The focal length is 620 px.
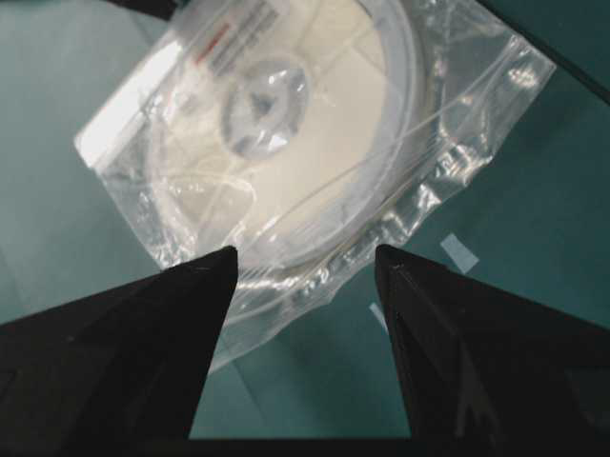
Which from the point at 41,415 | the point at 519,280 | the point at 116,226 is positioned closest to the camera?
the point at 41,415

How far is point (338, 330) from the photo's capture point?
296 millimetres

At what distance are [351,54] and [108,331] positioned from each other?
0.26 meters

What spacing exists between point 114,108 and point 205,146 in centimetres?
9.4

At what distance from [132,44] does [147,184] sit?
0.10m

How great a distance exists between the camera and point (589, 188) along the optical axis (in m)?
0.25

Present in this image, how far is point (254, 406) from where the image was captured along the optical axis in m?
0.32

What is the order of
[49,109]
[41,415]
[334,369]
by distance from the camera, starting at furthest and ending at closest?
[49,109] → [334,369] → [41,415]

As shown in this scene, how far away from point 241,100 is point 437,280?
0.26 metres

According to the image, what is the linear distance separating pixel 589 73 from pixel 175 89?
23.7 centimetres

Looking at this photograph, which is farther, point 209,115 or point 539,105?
point 209,115

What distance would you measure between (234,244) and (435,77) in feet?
0.44

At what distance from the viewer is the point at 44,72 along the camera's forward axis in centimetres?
47.1

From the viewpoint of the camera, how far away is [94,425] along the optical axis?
8.3cm

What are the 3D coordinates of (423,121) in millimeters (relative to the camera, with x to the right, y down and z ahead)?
(56, -54, 287)

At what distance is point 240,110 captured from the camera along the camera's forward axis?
1.152 feet

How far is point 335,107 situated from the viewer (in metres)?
0.32

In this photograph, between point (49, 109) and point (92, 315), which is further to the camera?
point (49, 109)

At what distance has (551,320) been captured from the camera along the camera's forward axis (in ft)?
0.30

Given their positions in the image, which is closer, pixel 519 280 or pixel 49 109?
pixel 519 280

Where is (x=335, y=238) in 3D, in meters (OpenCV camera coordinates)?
(0.017, 0.000, 0.306)

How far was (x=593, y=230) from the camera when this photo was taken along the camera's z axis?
0.24 m

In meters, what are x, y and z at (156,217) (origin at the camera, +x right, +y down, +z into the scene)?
(-0.088, -0.012, 0.376)
